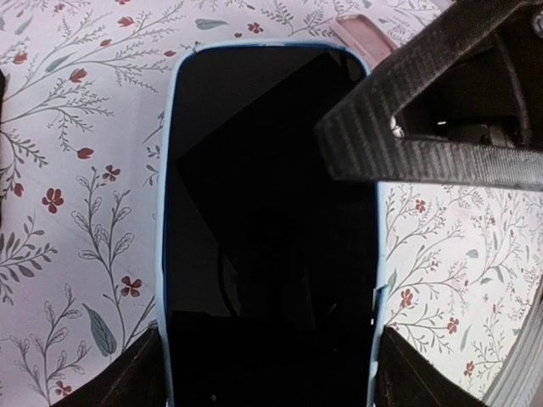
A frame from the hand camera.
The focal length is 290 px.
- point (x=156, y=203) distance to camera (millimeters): 178
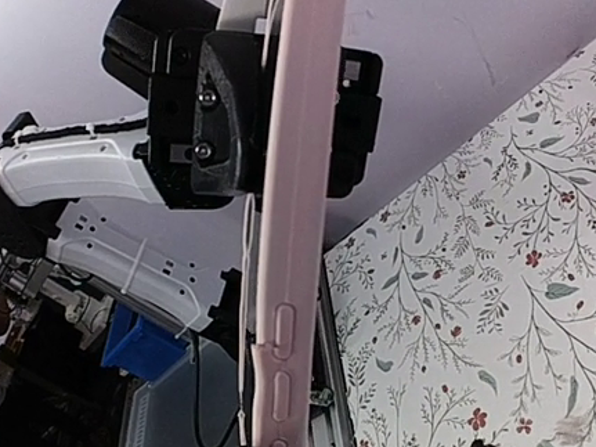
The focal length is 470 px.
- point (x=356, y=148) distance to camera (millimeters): 209
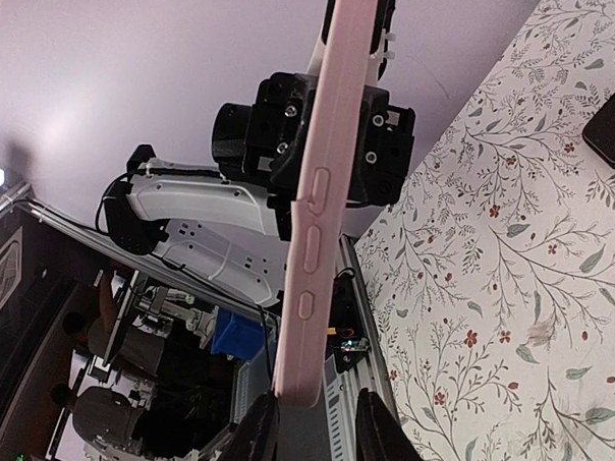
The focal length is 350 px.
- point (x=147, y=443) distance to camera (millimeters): 2352
